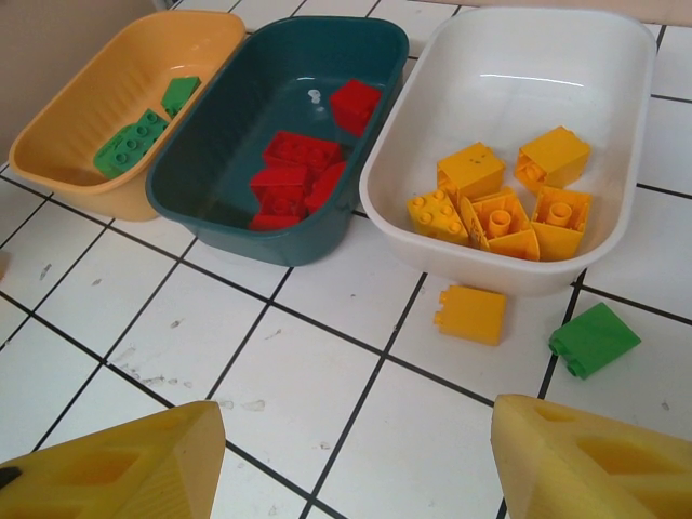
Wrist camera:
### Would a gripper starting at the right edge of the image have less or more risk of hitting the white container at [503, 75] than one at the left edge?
More.

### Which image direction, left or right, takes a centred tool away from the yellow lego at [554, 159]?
Left.

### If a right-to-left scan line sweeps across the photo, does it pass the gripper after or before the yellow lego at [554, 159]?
After.

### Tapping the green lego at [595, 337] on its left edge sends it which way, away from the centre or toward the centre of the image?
Away from the centre.

